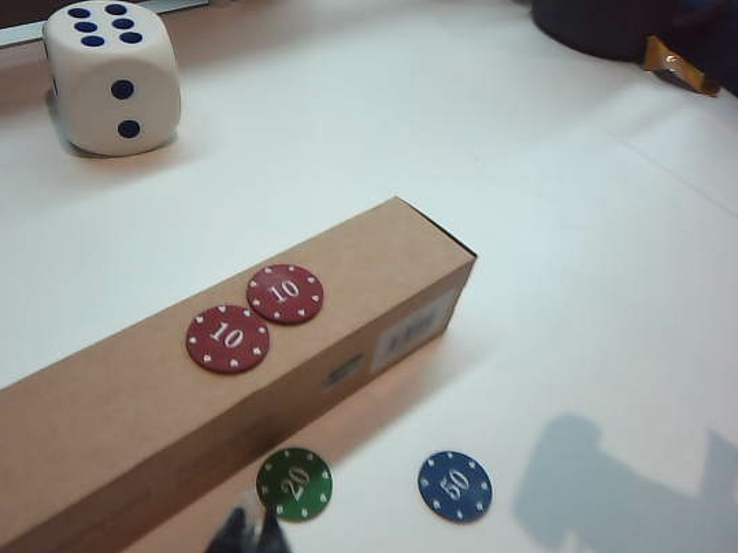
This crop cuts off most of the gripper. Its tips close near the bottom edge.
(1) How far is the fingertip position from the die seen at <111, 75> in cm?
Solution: 39.1
